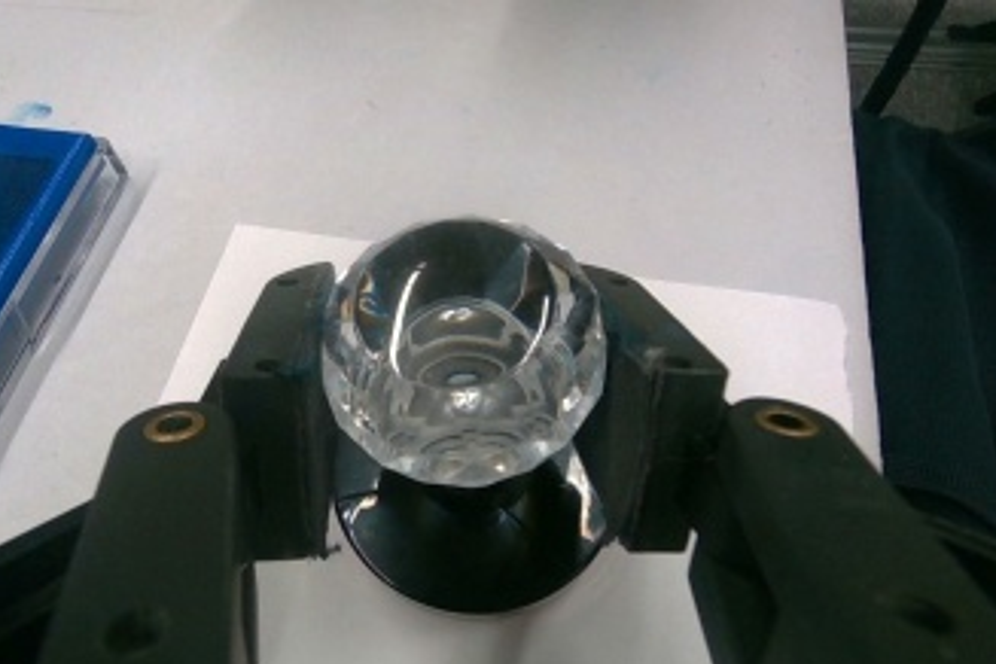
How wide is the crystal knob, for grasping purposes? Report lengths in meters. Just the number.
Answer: 0.038
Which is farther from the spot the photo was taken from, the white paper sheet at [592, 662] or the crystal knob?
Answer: white paper sheet
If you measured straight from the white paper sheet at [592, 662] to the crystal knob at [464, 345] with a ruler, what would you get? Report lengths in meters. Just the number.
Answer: 0.068
